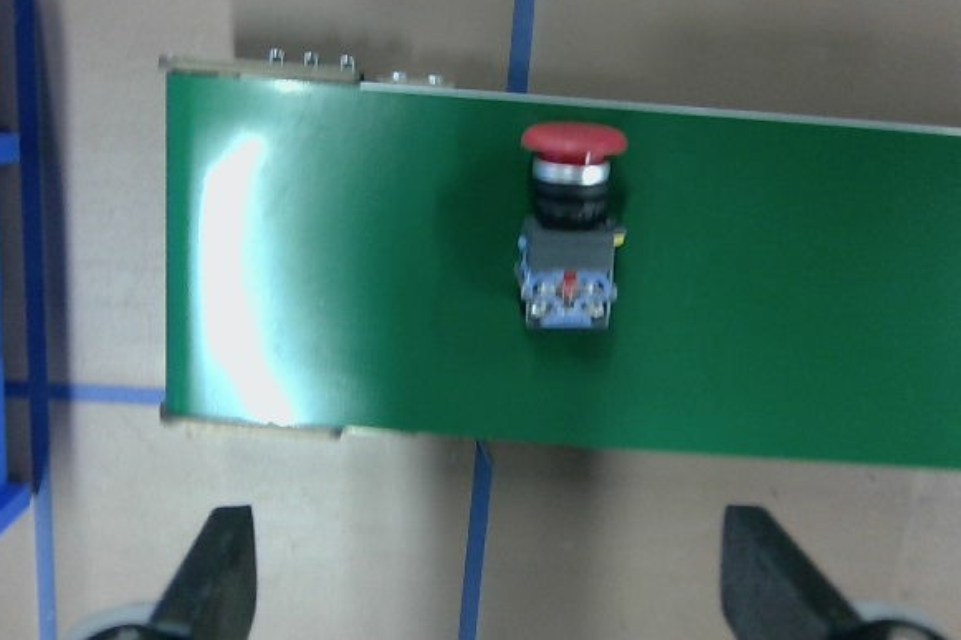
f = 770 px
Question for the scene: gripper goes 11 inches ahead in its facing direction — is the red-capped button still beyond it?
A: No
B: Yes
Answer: A
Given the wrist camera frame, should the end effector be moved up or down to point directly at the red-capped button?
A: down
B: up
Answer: B
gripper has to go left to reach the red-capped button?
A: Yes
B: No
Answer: B
